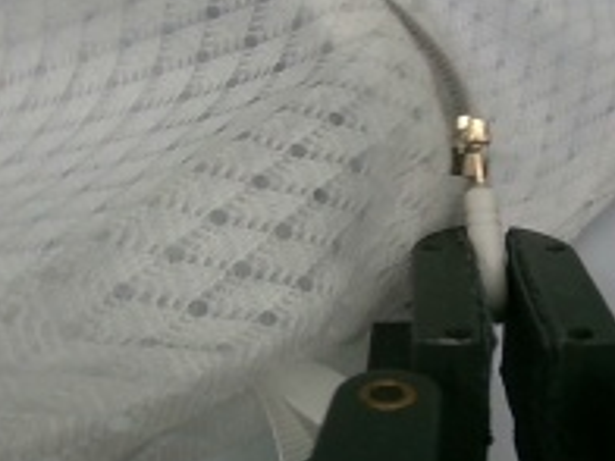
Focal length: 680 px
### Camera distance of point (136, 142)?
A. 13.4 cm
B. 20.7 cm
A. 13.4 cm

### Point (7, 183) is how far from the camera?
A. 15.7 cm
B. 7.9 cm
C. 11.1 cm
C. 11.1 cm

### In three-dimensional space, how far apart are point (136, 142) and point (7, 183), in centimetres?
2.8 cm

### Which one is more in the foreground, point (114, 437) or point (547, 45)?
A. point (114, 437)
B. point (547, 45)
A. point (114, 437)

